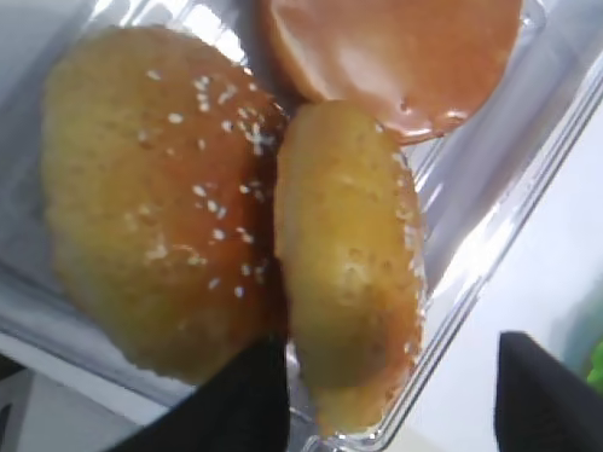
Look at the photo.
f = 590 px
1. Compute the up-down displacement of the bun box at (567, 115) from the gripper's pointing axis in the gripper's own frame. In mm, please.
Roughly 38 mm up.
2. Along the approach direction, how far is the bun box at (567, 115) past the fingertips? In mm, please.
About 139 mm, forward only.
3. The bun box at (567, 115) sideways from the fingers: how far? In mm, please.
72 mm to the right, approximately.
